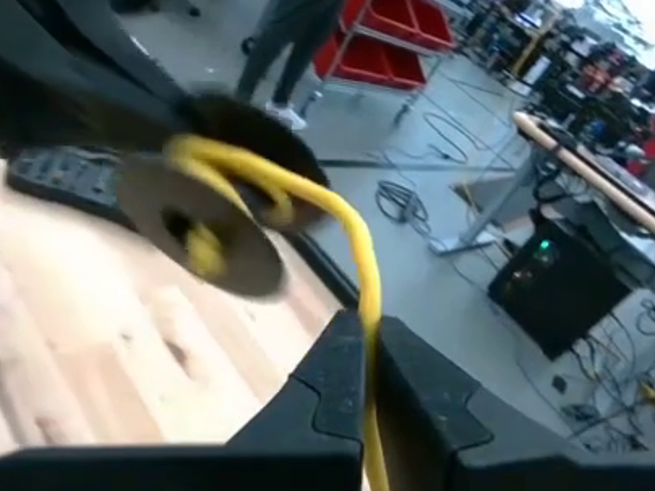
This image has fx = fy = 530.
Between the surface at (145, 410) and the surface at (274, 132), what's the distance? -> 291 millimeters or so.
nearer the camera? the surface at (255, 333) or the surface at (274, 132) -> The closer one is the surface at (274, 132).
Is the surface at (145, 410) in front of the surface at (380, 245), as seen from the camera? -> Yep
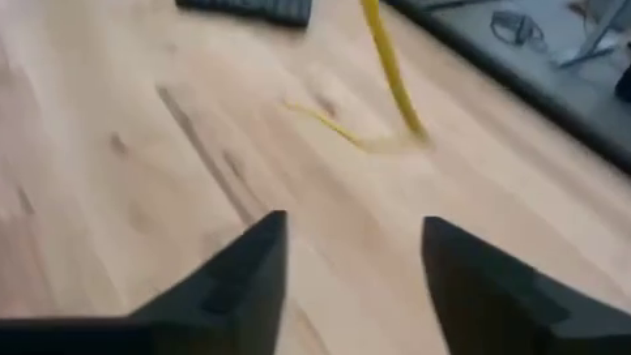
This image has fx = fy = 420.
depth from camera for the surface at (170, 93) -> 380 millimeters.
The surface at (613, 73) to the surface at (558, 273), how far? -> I'd say 2556 millimeters.
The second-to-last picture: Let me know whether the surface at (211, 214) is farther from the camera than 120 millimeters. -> Yep
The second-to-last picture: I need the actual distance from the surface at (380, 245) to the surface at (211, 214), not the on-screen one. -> About 2294 millimeters apart.
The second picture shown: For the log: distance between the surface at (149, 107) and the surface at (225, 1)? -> Looks like 187 millimeters.
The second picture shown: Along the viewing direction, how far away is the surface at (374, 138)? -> Approximately 389 millimeters.
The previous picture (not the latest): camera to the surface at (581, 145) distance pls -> About 2349 millimeters from the camera.
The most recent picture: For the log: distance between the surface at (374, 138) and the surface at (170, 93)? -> I get 190 millimeters.
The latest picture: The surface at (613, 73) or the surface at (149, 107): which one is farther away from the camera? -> My answer is the surface at (613, 73).
